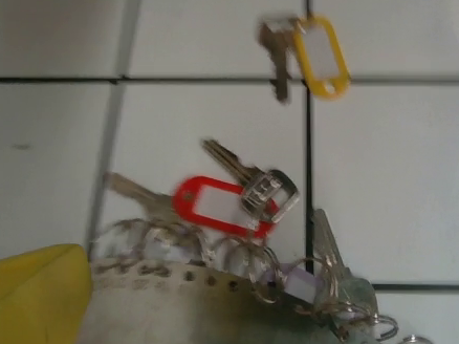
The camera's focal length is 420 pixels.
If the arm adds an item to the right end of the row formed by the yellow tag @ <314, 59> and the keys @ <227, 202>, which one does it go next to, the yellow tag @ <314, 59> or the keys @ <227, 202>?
the yellow tag
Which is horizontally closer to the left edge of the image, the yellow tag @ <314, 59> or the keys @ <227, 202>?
the keys
